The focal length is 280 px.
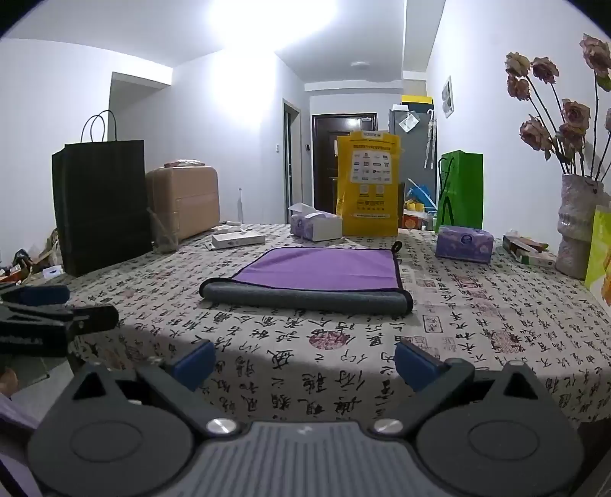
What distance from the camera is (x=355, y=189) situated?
2.496 feet

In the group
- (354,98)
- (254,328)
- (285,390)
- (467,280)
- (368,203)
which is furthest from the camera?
(354,98)

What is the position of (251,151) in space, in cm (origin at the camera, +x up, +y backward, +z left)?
(141.1, -296.4, 63.5)

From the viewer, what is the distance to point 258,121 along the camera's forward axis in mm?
2846

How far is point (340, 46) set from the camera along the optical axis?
2739 millimetres

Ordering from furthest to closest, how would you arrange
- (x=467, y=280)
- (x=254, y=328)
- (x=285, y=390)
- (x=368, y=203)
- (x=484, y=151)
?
(x=484, y=151), (x=368, y=203), (x=467, y=280), (x=254, y=328), (x=285, y=390)

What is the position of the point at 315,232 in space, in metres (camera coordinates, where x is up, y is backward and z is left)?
(0.114, -0.746, -0.022)

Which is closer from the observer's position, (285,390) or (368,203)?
(285,390)

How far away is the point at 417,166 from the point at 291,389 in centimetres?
329.9

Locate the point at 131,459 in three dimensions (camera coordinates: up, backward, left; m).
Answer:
(-0.036, -0.039, 0.035)

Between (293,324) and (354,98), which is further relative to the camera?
(354,98)

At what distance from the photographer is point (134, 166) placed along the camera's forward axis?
2.007 ft

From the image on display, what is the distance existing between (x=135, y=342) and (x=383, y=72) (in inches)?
187.57

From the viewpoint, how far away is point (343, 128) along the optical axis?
4593 millimetres

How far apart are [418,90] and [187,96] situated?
3106mm

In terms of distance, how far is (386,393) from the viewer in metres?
0.241

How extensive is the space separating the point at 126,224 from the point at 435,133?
326.6 centimetres

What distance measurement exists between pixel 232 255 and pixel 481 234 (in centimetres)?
56.9

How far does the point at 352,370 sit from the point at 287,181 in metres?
4.094

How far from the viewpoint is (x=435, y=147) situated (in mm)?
2826

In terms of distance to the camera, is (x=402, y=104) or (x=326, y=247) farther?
(x=402, y=104)

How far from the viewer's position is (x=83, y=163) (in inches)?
18.63

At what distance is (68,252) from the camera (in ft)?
1.650
